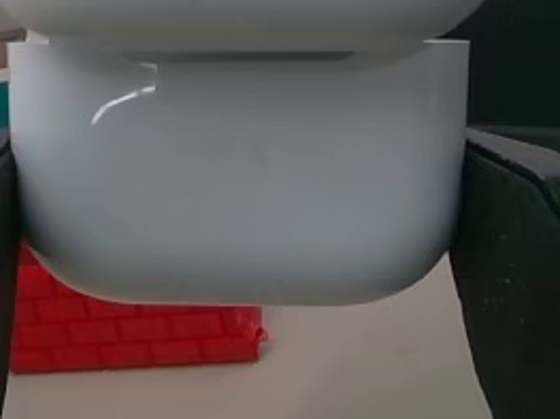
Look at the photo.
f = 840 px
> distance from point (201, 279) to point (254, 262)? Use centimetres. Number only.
0.6
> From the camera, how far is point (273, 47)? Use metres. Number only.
0.080
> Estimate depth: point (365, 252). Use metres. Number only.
0.090
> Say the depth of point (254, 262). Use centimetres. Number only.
9.0
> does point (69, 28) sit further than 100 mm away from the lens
no
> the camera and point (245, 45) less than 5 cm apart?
no
